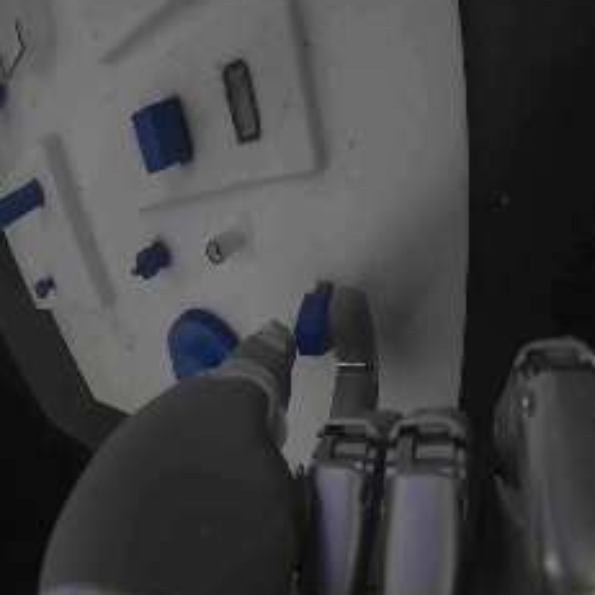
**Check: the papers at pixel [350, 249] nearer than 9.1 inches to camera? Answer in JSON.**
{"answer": null}

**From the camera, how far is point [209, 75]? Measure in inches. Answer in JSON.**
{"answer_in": 4.9}

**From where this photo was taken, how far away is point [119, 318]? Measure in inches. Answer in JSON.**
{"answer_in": 10.0}

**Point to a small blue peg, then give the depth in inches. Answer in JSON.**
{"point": [312, 312], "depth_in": 5.5}

